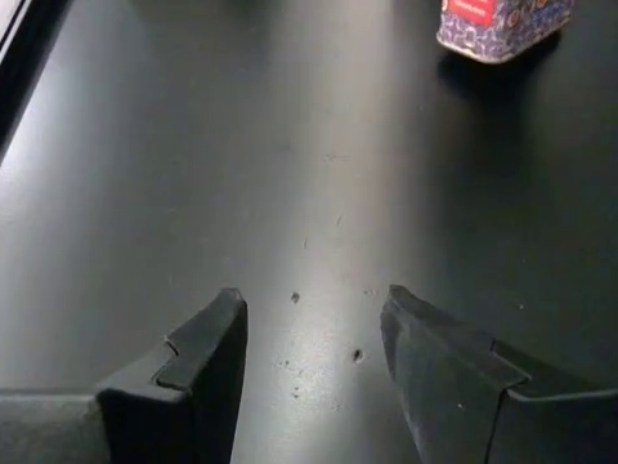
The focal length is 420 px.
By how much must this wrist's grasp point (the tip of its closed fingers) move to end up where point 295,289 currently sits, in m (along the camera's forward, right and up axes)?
(0.120, -0.009, -0.012)

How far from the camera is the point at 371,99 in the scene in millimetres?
267

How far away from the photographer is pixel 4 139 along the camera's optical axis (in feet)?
1.064

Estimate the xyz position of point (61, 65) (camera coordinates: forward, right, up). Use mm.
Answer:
(345, -216, 146)

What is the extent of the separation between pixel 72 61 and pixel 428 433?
394mm

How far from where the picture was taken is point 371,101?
267 millimetres

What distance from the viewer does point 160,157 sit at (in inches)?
11.18

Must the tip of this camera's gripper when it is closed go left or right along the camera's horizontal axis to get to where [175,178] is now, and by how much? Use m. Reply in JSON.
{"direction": "left", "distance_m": 0.091}

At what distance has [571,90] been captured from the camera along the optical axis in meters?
0.243

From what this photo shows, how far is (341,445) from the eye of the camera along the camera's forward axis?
198mm

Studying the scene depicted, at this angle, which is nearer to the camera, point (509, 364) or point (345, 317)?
point (509, 364)

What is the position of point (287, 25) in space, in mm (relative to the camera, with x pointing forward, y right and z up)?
(306, -16, 152)

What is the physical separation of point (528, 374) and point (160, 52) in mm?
343

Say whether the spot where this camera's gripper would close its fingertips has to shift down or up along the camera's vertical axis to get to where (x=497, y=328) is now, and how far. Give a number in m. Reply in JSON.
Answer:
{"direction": "down", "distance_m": 0.026}

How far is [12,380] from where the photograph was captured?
241 millimetres

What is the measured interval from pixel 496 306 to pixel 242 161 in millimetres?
168

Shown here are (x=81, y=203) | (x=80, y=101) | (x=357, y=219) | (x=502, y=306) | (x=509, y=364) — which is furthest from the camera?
(x=80, y=101)

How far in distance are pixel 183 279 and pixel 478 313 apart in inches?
6.38

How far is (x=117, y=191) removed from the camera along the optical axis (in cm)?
28.0

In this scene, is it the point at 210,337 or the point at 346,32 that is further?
the point at 346,32

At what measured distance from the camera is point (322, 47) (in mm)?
292

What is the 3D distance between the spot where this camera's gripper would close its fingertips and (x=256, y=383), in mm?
124

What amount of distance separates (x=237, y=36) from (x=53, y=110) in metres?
0.164

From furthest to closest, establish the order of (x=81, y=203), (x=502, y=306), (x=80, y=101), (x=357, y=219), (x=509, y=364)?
(x=80, y=101)
(x=81, y=203)
(x=357, y=219)
(x=502, y=306)
(x=509, y=364)

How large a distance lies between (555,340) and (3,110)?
426 millimetres

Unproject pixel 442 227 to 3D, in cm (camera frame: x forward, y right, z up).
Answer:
(22.8, 7.0, 0.2)
